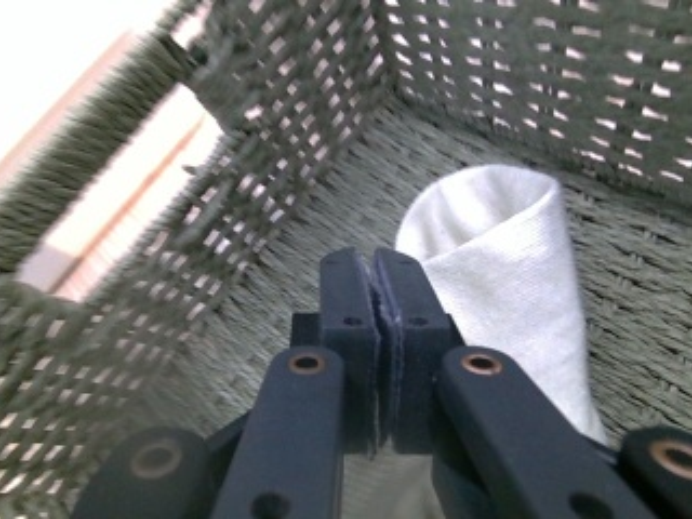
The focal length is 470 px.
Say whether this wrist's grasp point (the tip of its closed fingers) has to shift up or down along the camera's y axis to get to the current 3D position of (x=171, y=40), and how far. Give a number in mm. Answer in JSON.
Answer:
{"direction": "up", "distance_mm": 73}

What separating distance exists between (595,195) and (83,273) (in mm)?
260

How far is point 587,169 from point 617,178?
12mm

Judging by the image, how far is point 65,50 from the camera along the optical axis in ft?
1.025

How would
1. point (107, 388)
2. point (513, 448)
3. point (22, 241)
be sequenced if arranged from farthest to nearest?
1. point (107, 388)
2. point (22, 241)
3. point (513, 448)

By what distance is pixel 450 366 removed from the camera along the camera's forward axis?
73mm

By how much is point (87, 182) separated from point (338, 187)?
0.384 ft

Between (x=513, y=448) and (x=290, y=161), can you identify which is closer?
(x=513, y=448)

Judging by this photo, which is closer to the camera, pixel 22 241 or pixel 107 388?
pixel 22 241

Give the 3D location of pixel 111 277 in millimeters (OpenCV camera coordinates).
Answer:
(-82, 6, 160)

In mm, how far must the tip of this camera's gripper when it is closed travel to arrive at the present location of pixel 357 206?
111

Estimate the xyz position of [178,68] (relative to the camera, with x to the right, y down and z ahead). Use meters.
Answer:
(-0.051, -0.058, 0.140)

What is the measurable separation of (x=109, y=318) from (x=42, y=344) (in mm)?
23

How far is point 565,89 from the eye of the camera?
17.4 cm

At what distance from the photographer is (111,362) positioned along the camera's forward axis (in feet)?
0.592

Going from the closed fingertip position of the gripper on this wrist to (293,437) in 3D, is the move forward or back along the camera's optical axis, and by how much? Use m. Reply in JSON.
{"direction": "back", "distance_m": 0.056}

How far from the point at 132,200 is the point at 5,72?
0.166m

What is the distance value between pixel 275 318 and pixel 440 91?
12.9cm

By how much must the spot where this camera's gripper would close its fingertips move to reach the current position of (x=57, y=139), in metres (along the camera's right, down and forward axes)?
(-0.083, -0.041, 0.012)

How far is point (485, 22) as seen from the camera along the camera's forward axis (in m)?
0.171

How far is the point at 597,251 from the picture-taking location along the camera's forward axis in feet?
0.597

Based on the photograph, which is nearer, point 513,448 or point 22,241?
point 513,448

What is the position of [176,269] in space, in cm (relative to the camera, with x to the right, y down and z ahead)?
(-6.7, 0.4, 18.3)

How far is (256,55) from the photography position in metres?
0.160

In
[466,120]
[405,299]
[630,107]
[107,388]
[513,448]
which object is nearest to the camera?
[513,448]

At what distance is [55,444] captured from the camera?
0.179 m

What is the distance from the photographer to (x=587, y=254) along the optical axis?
18.3 centimetres
